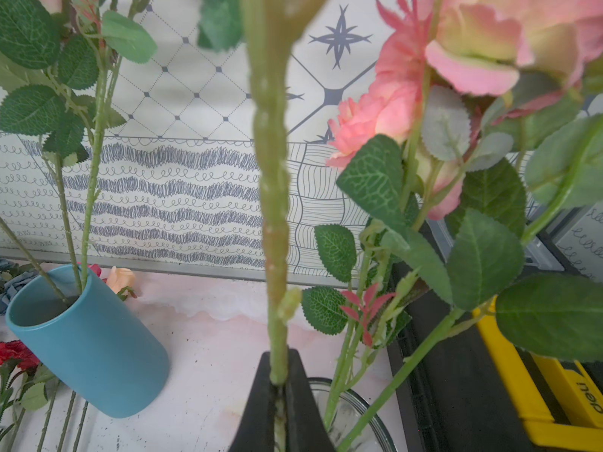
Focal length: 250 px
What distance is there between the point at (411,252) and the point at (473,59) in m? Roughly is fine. 0.07m
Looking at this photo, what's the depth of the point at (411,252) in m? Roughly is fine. 0.11m
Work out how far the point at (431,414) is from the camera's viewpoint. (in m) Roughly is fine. 0.27m
